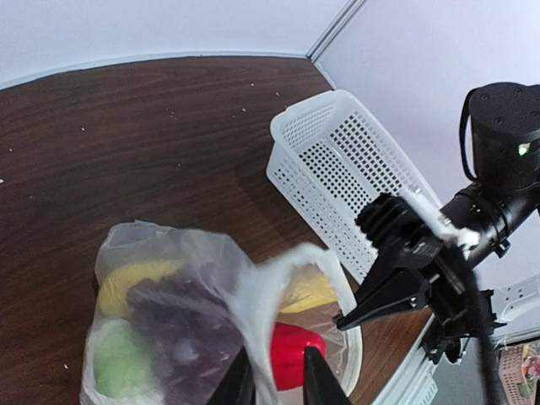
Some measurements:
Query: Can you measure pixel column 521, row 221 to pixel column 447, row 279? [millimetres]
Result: roughly 88 mm
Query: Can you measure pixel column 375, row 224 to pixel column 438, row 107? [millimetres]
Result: roughly 614 mm
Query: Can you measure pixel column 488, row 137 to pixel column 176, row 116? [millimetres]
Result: roughly 411 mm
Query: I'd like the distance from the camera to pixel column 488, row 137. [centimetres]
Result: roughly 13.8 cm
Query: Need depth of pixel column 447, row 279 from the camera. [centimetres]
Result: roughly 17.4 cm
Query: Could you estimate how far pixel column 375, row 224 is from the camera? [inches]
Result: roughly 5.3 in
